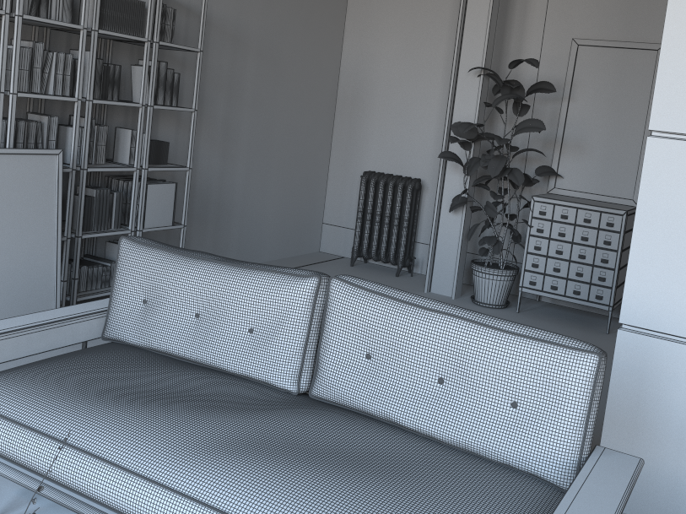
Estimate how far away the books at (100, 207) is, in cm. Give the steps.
Opposite edges: (99, 187), (97, 232)
True size: about 29.3 cm
Size in pixels = sqrt((99 - 97)^2 + (232 - 187)^2) = 45 px
Focal length: about 750 px
Distance from the camera = focal length * true size / size in pixels = 750 * 29.3 / 45 = 488.3 cm
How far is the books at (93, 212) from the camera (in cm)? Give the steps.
Opposite edges: (94, 187), (92, 232)
True size: about 28.8 cm
Size in pixels = sqrt((94 - 92)^2 + (232 - 187)^2) = 45 px
Distance from the camera = focal length * true size / size in pixels = 750 * 28.8 / 45 = 480.0 cm
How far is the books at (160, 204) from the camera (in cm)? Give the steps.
Opposite edges: (161, 181), (158, 227)
True size: about 32.2 cm
Size in pixels = sqrt((161 - 158)^2 + (227 - 181)^2) = 46 px
Distance from the camera = focal length * true size / size in pixels = 750 * 32.2 / 46 = 525.0 cm
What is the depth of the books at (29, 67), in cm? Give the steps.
Opposite edges: (32, 42), (29, 92)
True size: about 29.2 cm
Size in pixels = sqrt((32 - 29)^2 + (92 - 42)^2) = 50 px
Distance from the camera = focal length * true size / size in pixels = 750 * 29.2 / 50 = 438.0 cm
